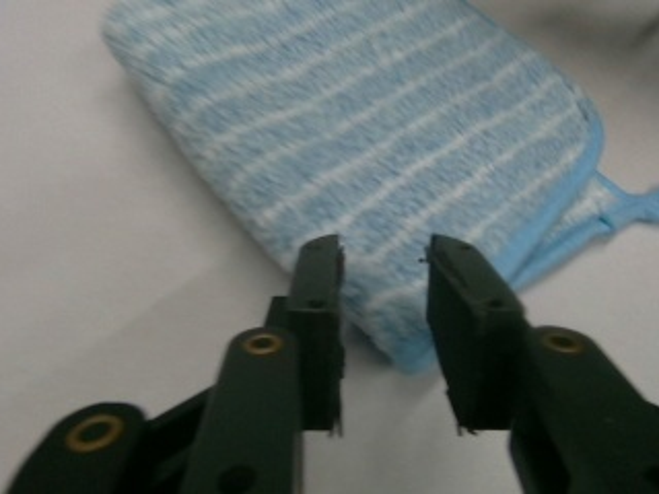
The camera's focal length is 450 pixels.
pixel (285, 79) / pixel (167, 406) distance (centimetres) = 10.8
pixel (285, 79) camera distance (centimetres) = 15.2
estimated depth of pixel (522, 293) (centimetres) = 14.8
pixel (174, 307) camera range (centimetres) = 12.9
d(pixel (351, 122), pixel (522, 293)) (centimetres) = 8.1
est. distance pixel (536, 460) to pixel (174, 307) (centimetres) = 10.0
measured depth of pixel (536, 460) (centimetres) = 6.6
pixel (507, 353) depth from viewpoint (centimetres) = 7.3
